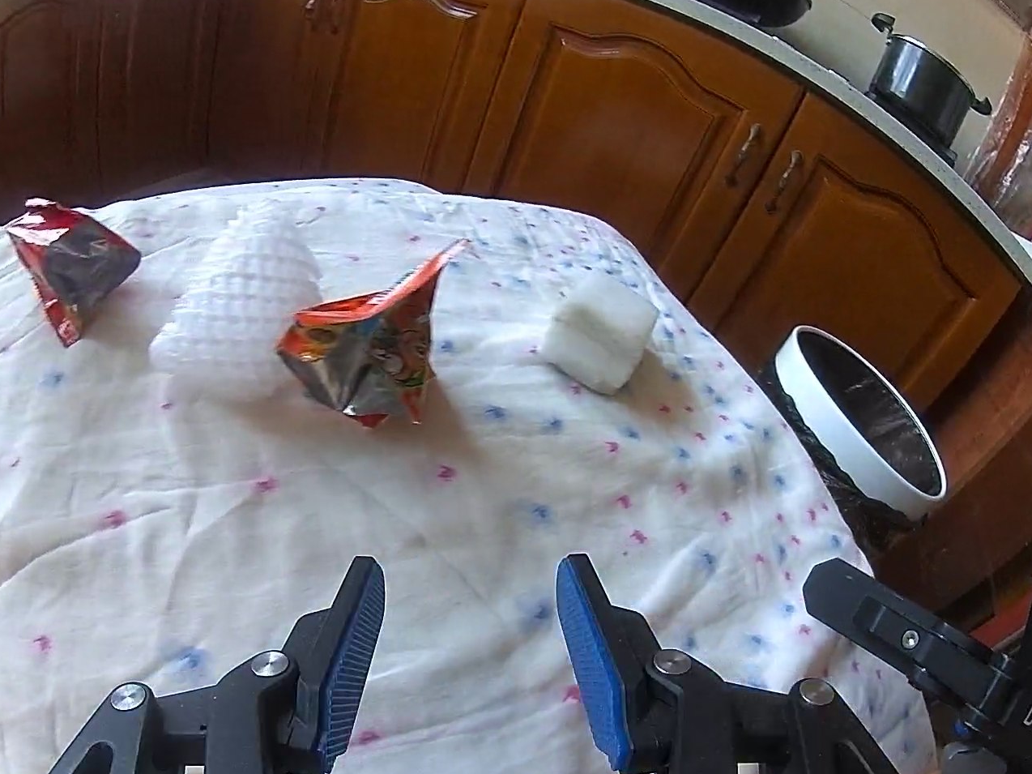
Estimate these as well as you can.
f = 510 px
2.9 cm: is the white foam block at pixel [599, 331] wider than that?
yes

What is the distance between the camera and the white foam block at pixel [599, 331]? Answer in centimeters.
roughly 27.7 cm

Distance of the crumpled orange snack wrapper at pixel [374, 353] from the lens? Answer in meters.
roughly 0.198 m

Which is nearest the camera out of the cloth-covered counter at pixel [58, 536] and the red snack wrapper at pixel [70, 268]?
the cloth-covered counter

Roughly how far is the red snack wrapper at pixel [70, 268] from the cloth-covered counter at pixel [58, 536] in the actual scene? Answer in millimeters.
roughly 134 mm

